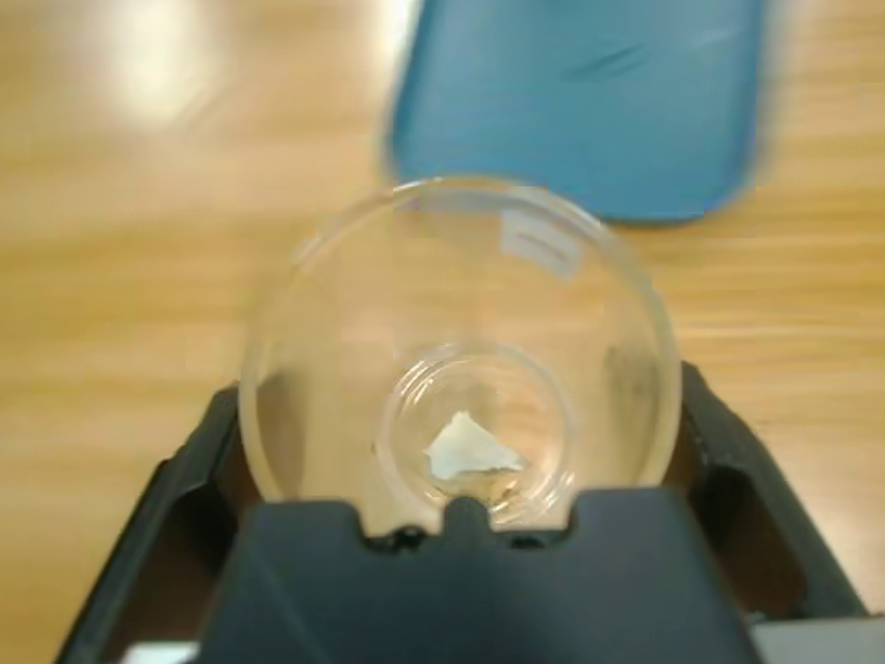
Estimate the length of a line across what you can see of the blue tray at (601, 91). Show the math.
Actual span ≈ 16.6 cm
Opposite edges: (397, 100), (756, 100)
Span in the image = 756 - 397 = 359 px
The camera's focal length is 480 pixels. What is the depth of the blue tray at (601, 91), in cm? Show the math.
Distance = focal length × actual span / span in the image = 480 × 16.6 / 359 = 22.2 cm
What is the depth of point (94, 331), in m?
0.254
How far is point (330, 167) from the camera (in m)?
0.244
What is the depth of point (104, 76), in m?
0.276
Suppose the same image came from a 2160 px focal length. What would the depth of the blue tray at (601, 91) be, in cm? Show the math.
Distance = focal length × actual span / span in the image = 2160 × 16.6 / 359 = 99.9 cm
